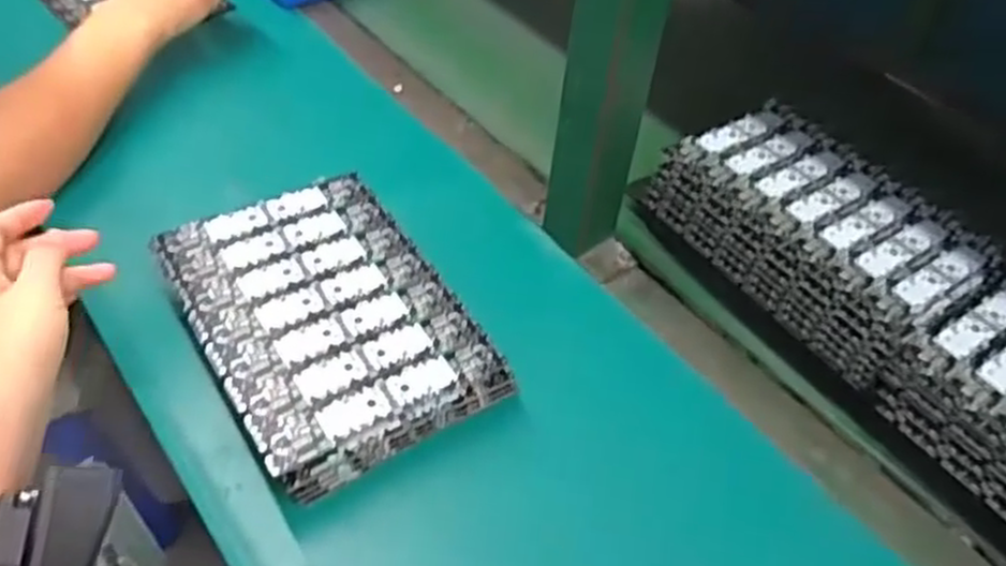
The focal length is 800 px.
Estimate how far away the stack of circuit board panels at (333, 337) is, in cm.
52.2
